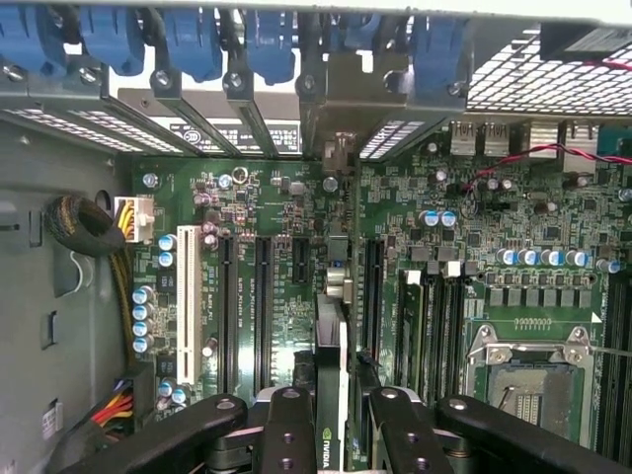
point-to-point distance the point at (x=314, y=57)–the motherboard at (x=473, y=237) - 0.155 m
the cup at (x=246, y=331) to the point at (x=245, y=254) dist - Not visible
